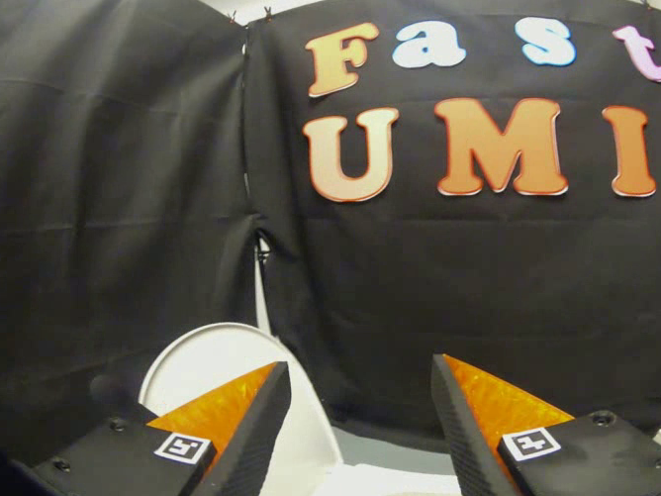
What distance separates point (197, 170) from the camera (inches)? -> 43.2 inches
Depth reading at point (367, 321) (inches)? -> 45.8 inches
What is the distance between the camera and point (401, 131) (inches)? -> 38.9 inches
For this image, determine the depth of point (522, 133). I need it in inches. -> 31.1 inches
